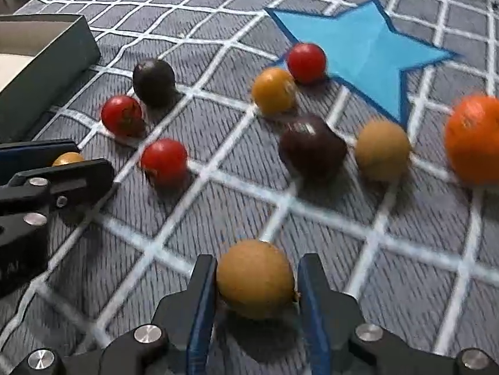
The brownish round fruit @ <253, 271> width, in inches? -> 0.9 in, roughly.
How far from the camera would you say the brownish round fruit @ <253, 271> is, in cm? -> That's 10.5 cm.
